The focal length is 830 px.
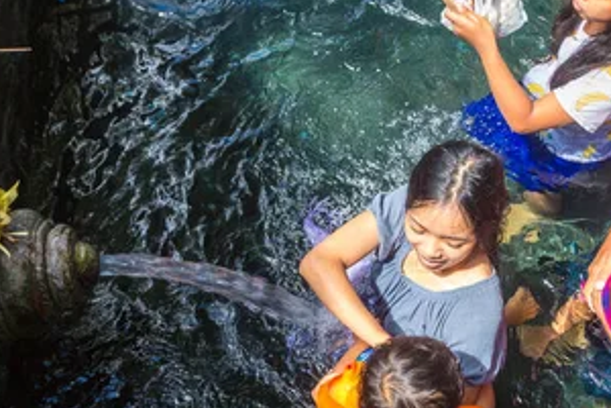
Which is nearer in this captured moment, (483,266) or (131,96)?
(483,266)

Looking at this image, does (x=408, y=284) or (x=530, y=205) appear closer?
(x=408, y=284)

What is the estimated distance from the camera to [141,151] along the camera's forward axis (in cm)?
432

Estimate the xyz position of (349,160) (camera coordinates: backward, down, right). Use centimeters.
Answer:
(-428, -23, 22)

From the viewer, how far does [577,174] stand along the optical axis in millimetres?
3648

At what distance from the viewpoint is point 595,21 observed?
122 inches

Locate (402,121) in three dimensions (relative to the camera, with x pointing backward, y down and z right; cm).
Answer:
(-444, -44, 51)

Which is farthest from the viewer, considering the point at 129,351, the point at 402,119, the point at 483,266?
the point at 402,119

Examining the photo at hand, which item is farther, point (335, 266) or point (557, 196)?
point (557, 196)

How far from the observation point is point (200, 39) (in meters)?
4.66

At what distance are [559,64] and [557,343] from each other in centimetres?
124

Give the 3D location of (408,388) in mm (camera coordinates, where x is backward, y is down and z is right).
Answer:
(-2414, 524, 292)

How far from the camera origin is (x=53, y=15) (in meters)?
4.75

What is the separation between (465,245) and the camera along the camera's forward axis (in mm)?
2627

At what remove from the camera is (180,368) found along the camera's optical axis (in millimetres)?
3744

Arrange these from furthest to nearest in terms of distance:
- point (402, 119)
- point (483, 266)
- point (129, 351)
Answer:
point (402, 119)
point (129, 351)
point (483, 266)

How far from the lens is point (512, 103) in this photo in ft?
10.4

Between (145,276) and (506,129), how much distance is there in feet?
5.79

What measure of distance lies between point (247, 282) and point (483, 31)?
5.21 feet

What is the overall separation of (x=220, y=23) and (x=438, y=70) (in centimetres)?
127

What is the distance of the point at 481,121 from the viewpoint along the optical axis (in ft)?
12.4

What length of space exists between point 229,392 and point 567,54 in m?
2.01

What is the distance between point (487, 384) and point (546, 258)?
51.0 inches
